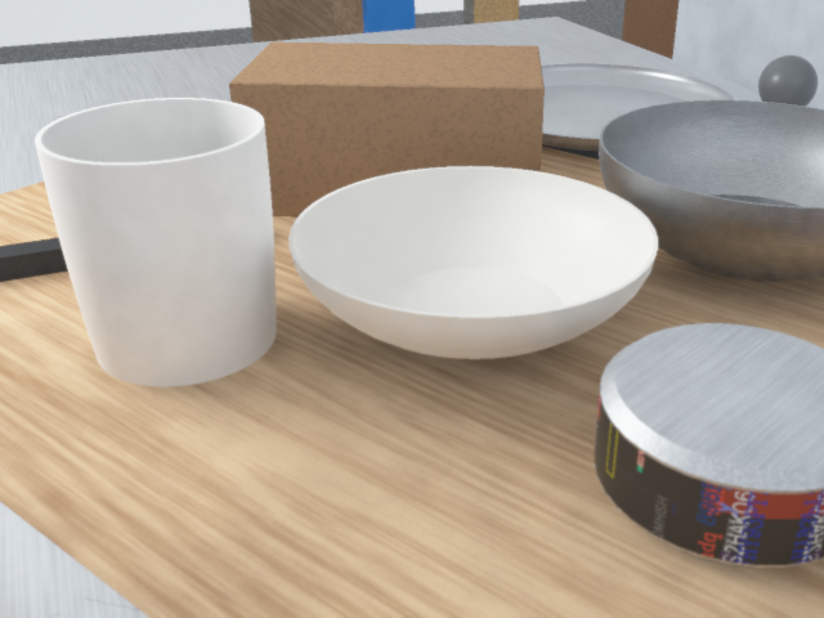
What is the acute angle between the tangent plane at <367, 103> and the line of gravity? 0 degrees
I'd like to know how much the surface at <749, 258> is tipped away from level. 56 degrees
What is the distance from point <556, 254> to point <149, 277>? 17.5 cm
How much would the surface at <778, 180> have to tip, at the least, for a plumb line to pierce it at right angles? 42 degrees
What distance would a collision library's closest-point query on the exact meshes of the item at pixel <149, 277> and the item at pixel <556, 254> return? 0.6 cm
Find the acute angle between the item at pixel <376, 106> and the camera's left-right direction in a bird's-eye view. 5 degrees
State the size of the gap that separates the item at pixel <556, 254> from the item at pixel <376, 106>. 3.2 cm
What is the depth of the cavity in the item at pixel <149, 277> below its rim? 8.3 cm
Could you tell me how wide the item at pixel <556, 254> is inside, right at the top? 14.0 cm
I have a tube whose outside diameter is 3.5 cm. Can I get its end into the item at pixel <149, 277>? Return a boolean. true
